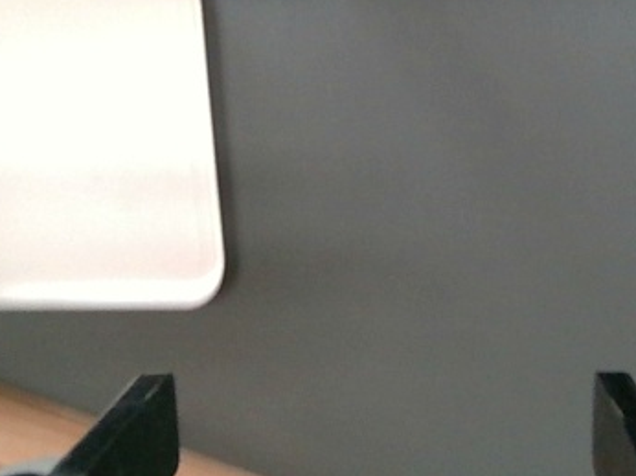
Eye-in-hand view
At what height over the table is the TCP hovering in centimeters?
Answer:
The tips are 37.2 cm up.
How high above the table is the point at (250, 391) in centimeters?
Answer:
Its height is 0.0 cm.
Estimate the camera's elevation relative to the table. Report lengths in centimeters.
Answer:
The camera is at 51.3 cm.
